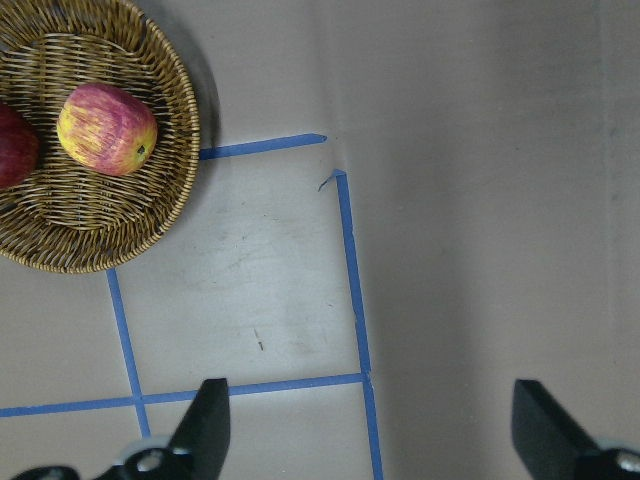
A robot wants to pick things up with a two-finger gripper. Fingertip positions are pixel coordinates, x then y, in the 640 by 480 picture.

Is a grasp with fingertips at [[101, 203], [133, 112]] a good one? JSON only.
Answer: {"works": false, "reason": "finger_hits_object"}

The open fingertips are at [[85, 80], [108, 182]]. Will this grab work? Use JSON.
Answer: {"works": true}

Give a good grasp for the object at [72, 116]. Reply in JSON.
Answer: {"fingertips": [[110, 183], [115, 75]]}

